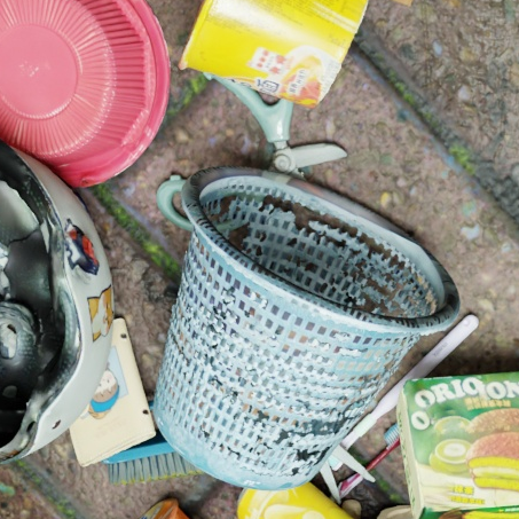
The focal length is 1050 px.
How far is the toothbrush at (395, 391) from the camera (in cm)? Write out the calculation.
Edges: (470, 313), (346, 464)
Real size across the view ~ 17.3 cm
Size in the image = sqrt((470 - 346)**2 + (464 - 313)**2) = 195 px
Distance from the camera = focal length * real size / size in the image = 1050 * 17.3 / 195 = 93.2 cm
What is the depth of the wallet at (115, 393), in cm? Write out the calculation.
Edges: (114, 319), (149, 440)
Real size across the view ~ 11.4 cm
Size in the image = sqrt((149 - 114)**2 + (440 - 319)**2) = 126 px
Distance from the camera = focal length * real size / size in the image = 1050 * 11.4 / 126 = 95.0 cm
